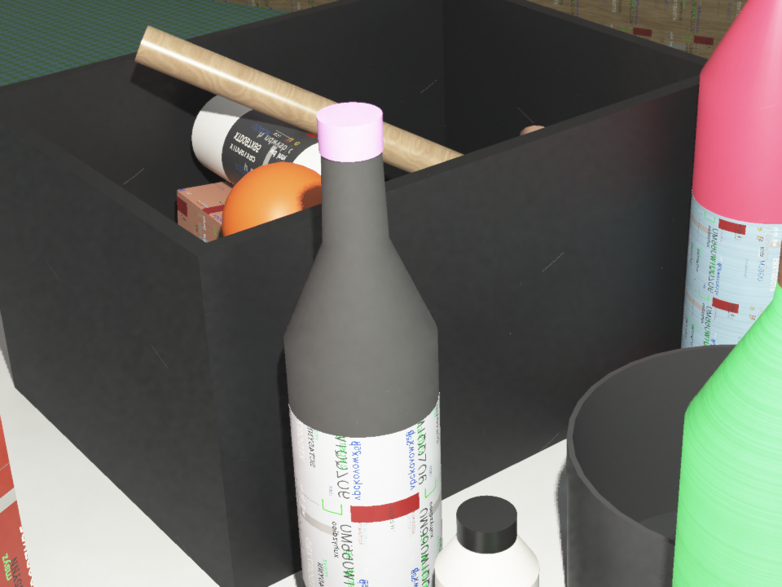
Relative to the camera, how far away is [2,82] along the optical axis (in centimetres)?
382.0

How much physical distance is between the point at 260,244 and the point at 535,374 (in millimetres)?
246

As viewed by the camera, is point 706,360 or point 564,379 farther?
point 564,379

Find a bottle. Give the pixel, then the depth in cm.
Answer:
[362, 382], 68.3 cm

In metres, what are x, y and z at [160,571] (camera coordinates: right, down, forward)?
(-0.135, 0.163, 0.849)

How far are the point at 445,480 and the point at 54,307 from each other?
268mm

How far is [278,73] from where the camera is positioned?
1.06 metres

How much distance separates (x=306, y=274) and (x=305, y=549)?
144 mm

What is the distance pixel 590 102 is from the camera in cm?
103.1

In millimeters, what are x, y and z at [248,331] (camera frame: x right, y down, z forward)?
(-74, 20, 755)

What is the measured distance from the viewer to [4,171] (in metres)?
0.91

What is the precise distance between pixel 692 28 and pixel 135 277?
3087 mm

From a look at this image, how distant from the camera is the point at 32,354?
3.213 feet

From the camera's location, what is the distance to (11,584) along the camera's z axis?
77.2cm

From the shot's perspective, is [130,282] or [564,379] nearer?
[130,282]

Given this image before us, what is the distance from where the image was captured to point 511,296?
0.87 meters

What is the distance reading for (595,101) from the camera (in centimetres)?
102.7

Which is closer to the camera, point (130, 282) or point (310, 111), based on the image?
point (130, 282)
